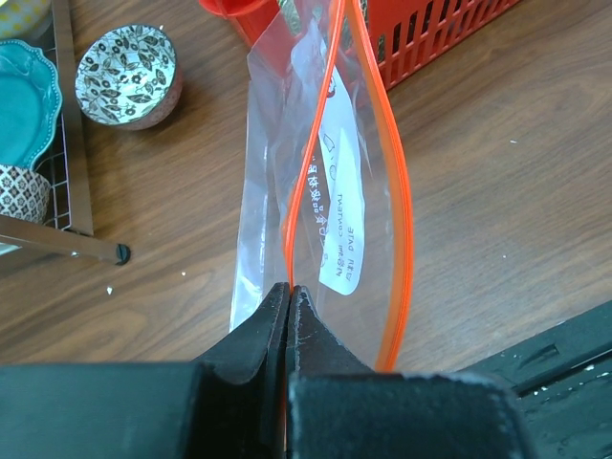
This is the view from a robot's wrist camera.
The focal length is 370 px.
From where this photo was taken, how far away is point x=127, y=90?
roughly 42.8 cm

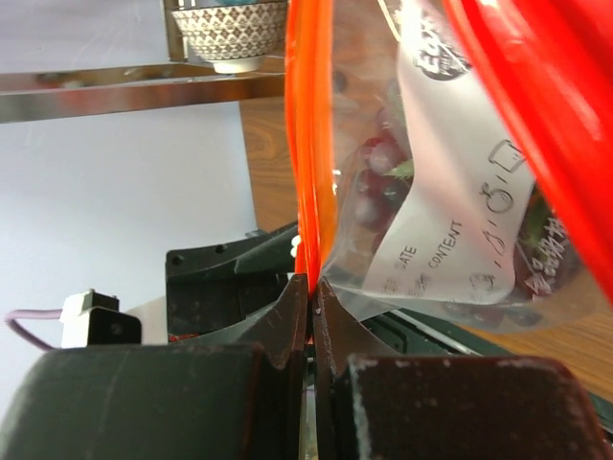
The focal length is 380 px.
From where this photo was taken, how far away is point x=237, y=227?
roughly 71.6 cm

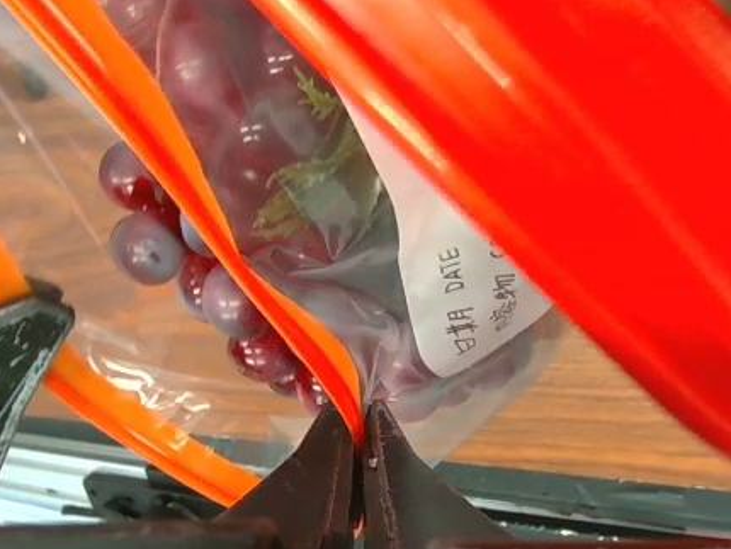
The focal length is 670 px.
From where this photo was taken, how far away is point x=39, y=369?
roughly 17.1 cm

